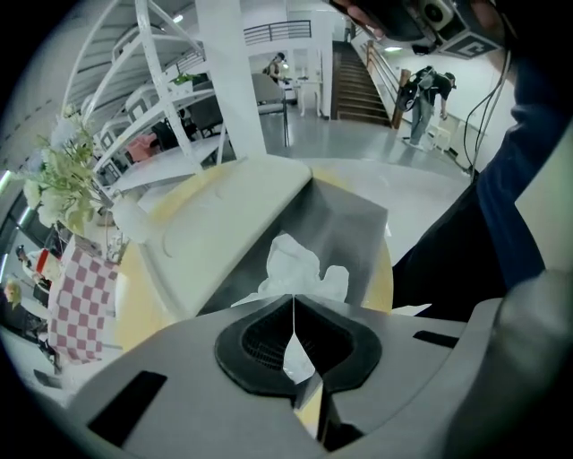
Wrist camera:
depth reading for the spot at pixel 352,151:
133 centimeters.
closer to viewer the spot at pixel 332,140 vs the spot at pixel 339,116:
The spot at pixel 332,140.
estimated depth of the spot at pixel 187,167:
78 centimeters.
depth at the spot at pixel 312,150:
137 centimeters.
